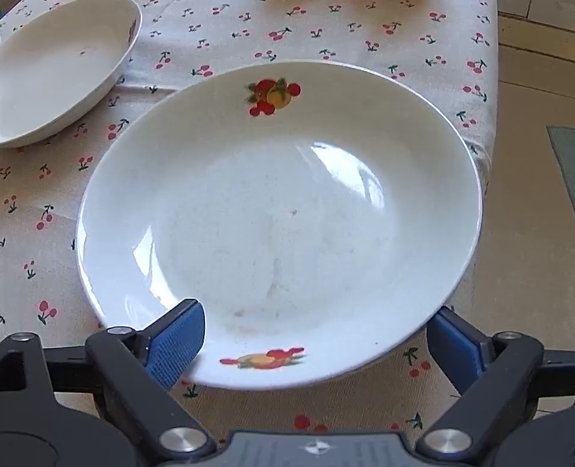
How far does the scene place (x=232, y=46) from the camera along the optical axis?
0.32 meters

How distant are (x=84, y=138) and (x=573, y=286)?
822mm

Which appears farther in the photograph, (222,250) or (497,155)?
(497,155)

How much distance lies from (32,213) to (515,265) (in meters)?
0.78

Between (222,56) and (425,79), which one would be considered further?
(222,56)

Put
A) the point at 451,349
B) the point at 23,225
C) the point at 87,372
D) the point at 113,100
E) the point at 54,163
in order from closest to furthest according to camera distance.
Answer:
the point at 87,372
the point at 451,349
the point at 23,225
the point at 54,163
the point at 113,100

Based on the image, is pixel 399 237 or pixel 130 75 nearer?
pixel 399 237

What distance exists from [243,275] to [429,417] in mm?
98

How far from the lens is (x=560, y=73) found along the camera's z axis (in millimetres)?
998

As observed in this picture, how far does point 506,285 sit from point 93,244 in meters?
0.76

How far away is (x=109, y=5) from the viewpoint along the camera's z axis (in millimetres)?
336

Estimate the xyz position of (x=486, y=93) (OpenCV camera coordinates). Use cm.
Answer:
(13.1, -9.2, 26.9)

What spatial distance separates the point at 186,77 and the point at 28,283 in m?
0.18

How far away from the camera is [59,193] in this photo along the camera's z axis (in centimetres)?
26.6

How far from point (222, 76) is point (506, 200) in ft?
2.57

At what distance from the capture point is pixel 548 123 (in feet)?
3.02

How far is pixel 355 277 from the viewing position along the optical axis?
6.97 inches

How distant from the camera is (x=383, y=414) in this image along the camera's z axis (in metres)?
0.17

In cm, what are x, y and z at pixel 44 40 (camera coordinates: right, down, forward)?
(-23.3, -17.6, 35.2)

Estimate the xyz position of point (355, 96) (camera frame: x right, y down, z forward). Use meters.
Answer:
(0.032, -0.065, 0.205)

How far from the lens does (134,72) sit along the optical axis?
32.3 centimetres

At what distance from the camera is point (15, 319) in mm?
220

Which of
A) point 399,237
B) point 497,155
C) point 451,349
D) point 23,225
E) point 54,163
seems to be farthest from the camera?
point 497,155
